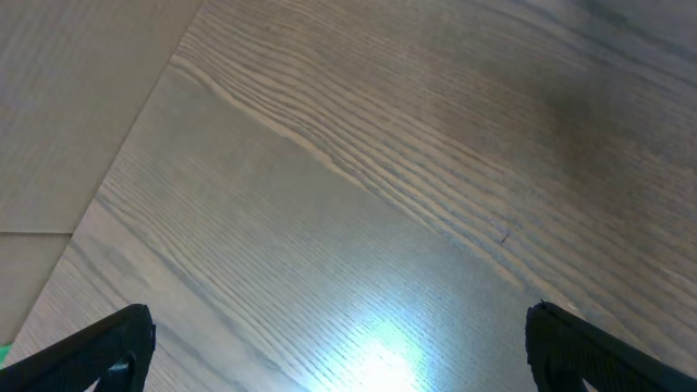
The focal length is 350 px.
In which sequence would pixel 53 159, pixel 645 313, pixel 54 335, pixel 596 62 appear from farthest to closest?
pixel 54 335
pixel 53 159
pixel 596 62
pixel 645 313

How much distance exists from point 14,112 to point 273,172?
247 mm

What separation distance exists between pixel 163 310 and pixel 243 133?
0.216 m

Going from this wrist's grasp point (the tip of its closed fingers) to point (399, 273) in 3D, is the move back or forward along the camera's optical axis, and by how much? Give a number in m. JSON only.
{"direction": "forward", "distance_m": 0.223}

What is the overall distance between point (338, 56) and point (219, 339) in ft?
1.039

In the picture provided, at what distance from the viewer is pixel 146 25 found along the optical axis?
38.4cm

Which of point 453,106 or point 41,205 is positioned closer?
point 453,106

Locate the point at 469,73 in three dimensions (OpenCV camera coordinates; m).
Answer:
(0.107, -0.111, 0.318)

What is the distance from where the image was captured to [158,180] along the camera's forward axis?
411mm

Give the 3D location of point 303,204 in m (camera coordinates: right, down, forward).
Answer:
(-0.048, 0.007, 0.353)

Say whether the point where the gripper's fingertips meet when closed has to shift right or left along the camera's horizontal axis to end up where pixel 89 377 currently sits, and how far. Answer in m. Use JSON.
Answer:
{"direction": "left", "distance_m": 0.050}

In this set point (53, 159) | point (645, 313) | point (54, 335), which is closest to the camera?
point (645, 313)

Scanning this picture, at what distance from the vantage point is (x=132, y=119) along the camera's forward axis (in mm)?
428

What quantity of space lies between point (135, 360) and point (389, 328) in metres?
0.261

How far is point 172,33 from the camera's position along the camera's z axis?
1.350 feet

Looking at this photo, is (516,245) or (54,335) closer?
(516,245)

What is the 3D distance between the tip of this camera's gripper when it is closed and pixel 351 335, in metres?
0.249

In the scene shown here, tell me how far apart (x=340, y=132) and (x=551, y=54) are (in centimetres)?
19.7

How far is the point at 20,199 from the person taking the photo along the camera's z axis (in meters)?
0.375

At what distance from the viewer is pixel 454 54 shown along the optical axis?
0.324m

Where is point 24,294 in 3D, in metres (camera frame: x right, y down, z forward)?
(-0.409, 0.123, 0.439)

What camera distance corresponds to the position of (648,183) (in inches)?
10.62

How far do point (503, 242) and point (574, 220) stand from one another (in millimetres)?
57

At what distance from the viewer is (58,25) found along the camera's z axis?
324mm

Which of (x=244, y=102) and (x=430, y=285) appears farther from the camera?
(x=244, y=102)

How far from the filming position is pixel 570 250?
0.922ft

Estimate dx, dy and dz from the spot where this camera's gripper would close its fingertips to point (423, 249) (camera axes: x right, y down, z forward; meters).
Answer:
(0.065, 0.014, 0.220)
